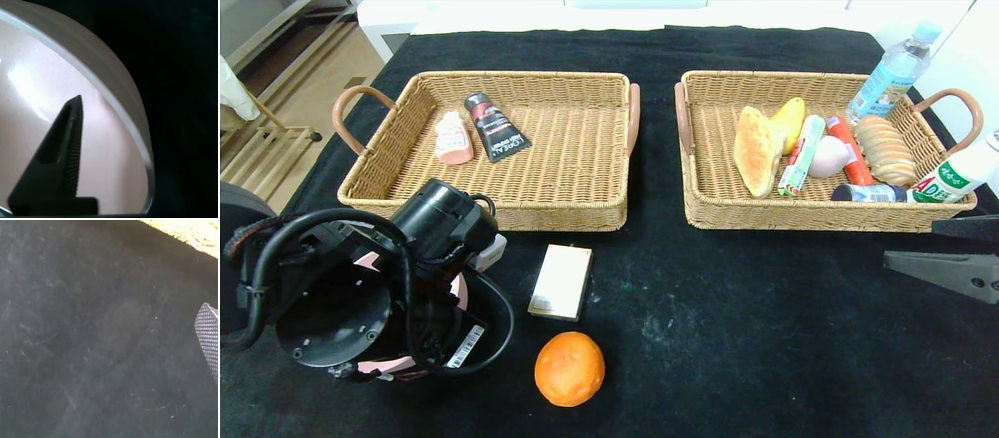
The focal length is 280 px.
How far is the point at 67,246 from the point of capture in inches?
10.89

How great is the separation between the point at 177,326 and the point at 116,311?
0.192ft

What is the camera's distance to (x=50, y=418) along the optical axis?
0.891 feet

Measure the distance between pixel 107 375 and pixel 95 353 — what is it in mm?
24

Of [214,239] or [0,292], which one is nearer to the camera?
[214,239]

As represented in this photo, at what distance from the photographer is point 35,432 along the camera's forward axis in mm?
272

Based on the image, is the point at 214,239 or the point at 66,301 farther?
the point at 66,301

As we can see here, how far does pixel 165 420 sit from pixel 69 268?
17.3cm

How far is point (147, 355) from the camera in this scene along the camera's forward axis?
0.268m

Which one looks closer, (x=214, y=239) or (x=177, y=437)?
(x=214, y=239)

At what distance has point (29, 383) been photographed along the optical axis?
0.900ft

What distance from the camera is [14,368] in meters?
0.276

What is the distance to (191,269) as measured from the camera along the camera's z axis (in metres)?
0.268

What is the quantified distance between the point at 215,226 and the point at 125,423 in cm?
18.4

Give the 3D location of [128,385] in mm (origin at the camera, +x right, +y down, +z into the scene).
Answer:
(17, 54, 268)

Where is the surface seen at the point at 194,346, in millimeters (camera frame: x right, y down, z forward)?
(77, 16, 265)

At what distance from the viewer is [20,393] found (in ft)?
0.901

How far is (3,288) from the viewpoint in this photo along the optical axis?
27.9 cm

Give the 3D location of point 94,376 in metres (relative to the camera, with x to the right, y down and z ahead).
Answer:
(-0.015, 0.046, 0.270)

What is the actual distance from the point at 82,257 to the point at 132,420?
16.5 centimetres

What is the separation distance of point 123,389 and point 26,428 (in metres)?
0.107
